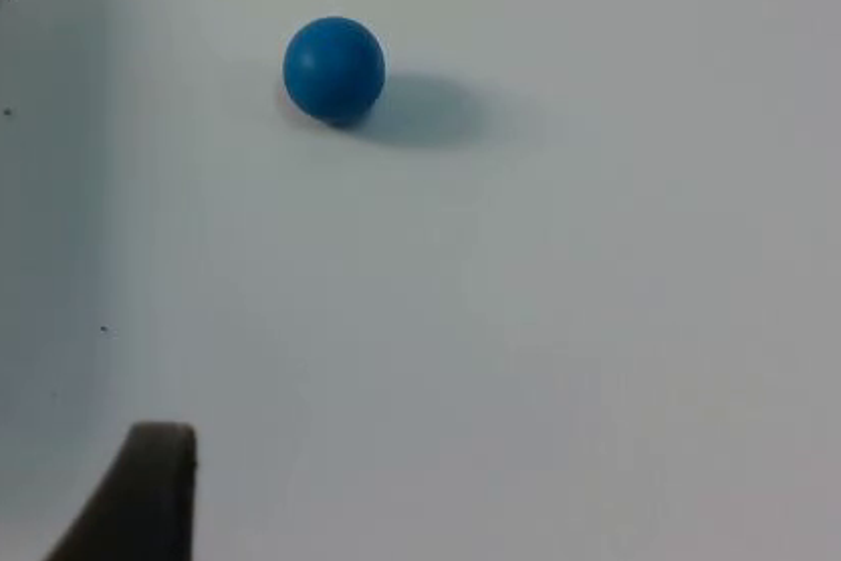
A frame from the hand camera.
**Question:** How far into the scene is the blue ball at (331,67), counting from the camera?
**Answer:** 19.3 in

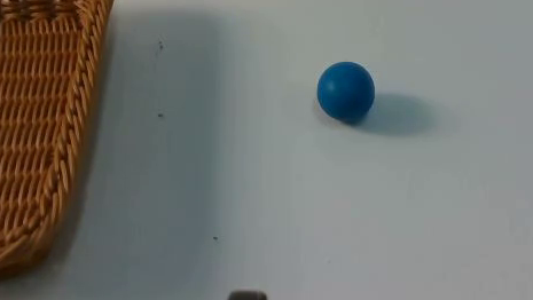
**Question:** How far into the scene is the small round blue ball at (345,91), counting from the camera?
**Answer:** 19.4 in

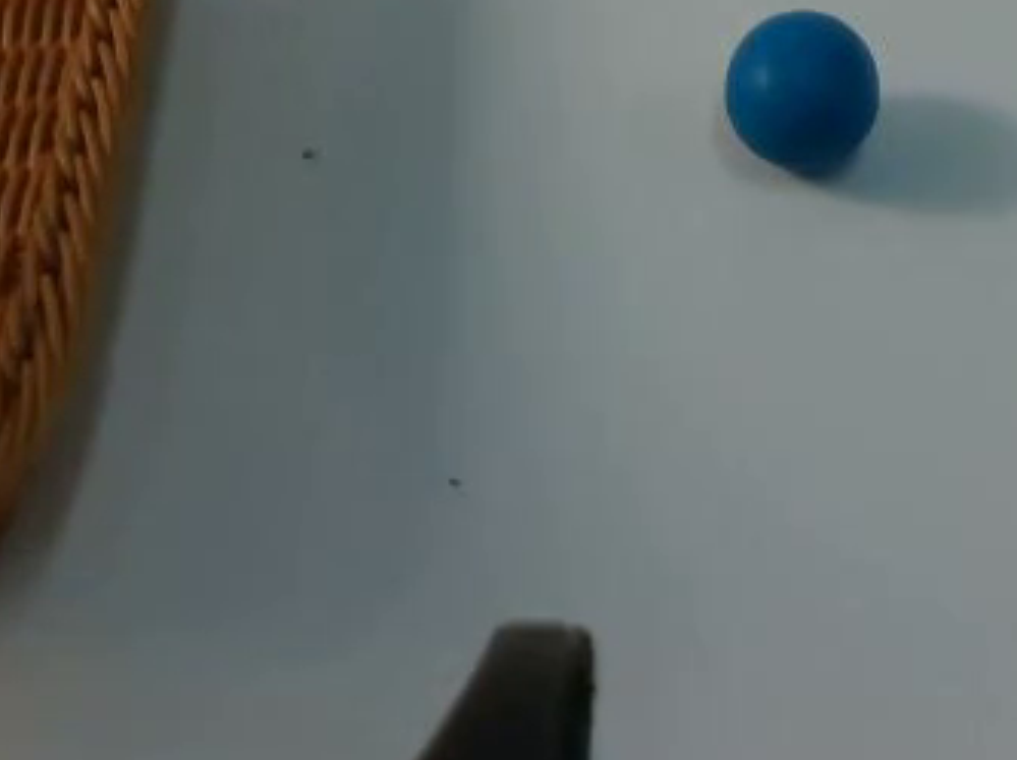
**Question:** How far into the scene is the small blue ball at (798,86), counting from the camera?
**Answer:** 19.3 in

